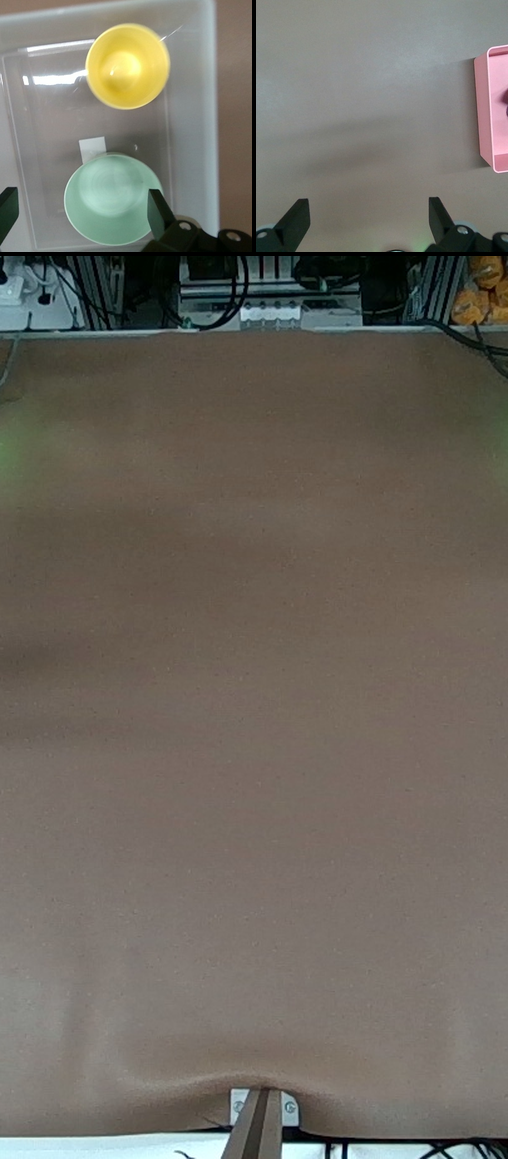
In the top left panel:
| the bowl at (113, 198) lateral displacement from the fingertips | 0.033 m right |
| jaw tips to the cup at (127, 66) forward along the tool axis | 0.132 m |
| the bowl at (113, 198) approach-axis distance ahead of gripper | 0.144 m |
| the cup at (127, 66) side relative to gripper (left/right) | right |
